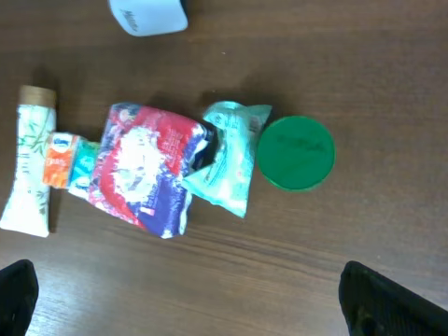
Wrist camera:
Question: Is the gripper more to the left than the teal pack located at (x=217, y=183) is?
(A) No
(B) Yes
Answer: B

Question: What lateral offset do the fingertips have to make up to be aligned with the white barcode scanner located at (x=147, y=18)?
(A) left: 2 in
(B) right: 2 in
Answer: A

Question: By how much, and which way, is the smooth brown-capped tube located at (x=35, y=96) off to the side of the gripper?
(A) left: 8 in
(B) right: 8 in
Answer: A

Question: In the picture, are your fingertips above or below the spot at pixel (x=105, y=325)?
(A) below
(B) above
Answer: B

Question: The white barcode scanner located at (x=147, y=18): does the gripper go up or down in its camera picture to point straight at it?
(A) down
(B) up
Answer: B

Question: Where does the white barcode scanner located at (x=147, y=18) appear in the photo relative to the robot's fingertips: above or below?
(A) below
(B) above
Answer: B

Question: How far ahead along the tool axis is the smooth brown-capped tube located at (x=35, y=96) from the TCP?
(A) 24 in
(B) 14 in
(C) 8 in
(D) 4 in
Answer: B

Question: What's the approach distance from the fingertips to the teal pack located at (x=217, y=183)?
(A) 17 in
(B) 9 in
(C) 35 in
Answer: B

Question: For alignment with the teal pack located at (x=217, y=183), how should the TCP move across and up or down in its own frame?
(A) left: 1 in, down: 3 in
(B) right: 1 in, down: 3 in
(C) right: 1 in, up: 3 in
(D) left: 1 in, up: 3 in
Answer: B

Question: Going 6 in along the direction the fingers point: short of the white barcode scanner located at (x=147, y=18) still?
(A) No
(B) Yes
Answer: B

